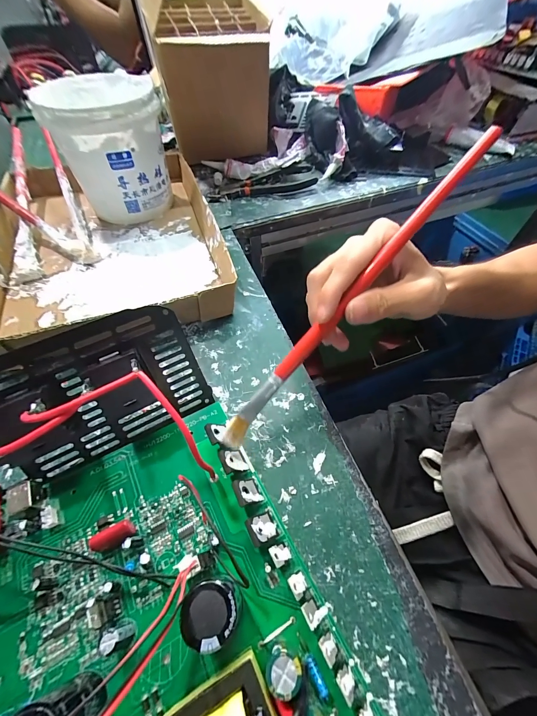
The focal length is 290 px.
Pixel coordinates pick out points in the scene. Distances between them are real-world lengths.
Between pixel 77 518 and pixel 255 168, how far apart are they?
463 mm

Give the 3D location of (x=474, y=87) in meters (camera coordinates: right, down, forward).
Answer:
(0.325, -0.427, 0.457)

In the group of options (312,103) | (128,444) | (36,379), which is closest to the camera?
(36,379)

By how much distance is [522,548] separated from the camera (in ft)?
0.842

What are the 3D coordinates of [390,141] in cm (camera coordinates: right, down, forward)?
(18.0, -31.8, 42.6)

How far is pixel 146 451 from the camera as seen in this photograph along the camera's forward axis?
0.686 ft

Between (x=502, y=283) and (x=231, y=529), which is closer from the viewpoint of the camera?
(x=231, y=529)

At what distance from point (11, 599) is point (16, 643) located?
2.1 cm

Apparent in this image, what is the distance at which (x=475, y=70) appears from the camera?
1.472ft

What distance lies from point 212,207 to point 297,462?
352 mm

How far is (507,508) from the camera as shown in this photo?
275mm

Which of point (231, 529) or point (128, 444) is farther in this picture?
point (128, 444)

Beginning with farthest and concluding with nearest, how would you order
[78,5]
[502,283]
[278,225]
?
1. [78,5]
2. [278,225]
3. [502,283]

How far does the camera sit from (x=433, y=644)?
157mm

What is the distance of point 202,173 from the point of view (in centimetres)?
44.8

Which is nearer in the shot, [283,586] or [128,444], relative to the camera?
[283,586]

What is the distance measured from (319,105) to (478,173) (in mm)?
267

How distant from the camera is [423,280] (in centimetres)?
19.5

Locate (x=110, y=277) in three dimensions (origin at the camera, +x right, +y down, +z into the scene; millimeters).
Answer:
(-172, -88, 315)

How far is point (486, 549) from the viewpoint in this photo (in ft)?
0.927

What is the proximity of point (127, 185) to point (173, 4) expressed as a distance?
273mm

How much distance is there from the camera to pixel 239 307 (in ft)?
0.968

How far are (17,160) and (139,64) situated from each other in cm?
46.9
